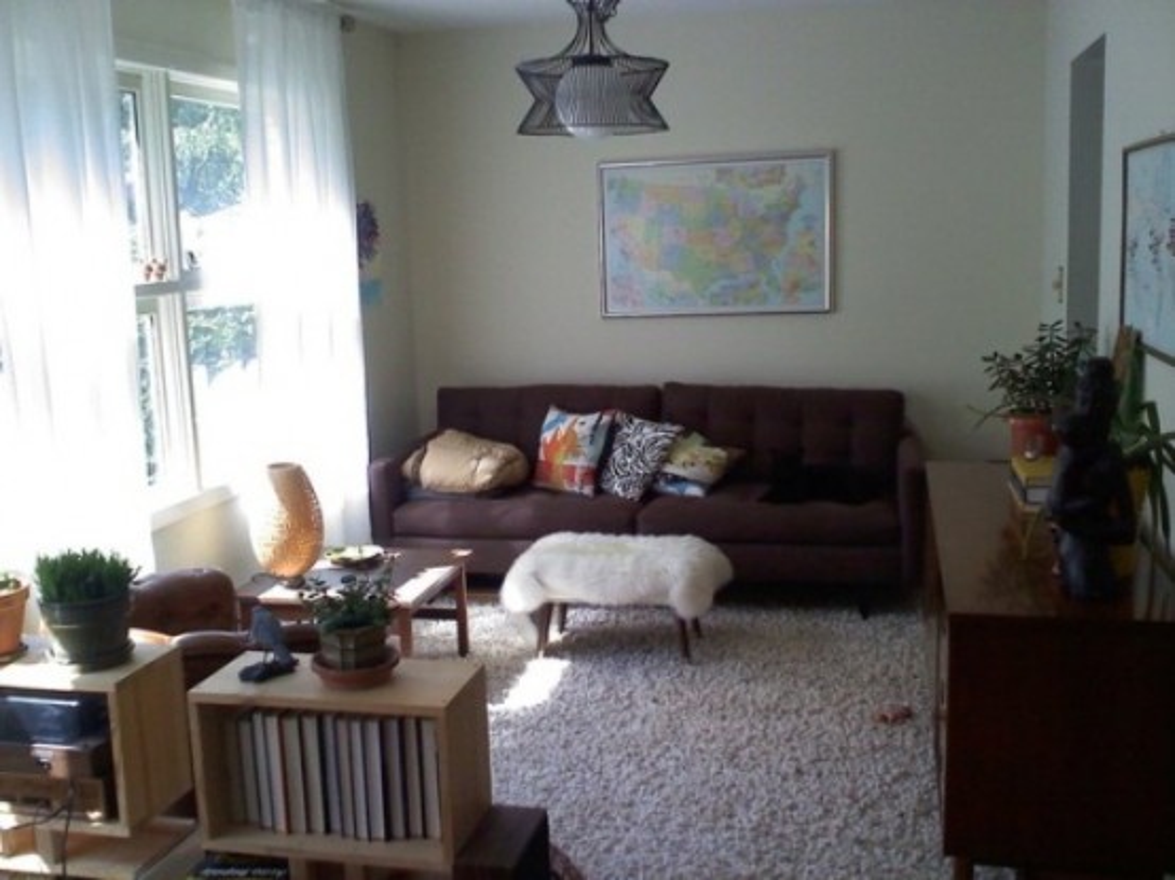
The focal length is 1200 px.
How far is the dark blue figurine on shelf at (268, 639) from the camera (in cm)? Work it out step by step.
Edges: (261, 605), (261, 682)
Real size ~ 14.6 cm
Size in pixels = 682 - 605 = 77 px
Distance from the camera = focal length * real size / size in pixels = 1200 * 14.6 / 77 = 227.5 cm
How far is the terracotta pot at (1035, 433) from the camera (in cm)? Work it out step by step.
Edges: (1009, 436), (1057, 436)
Real size ~ 13.0 cm
Size in pixels = 1057 - 1009 = 48 px
Distance from the camera = focal length * real size / size in pixels = 1200 * 13.0 / 48 = 325.0 cm
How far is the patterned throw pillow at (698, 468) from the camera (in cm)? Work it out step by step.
Edges: (695, 431), (669, 494)
Real size ~ 28.7 cm
Size in pixels = sqrt((695 - 669)**2 + (494 - 431)**2) = 68 px
Distance from the camera = focal length * real size / size in pixels = 1200 * 28.7 / 68 = 506.5 cm
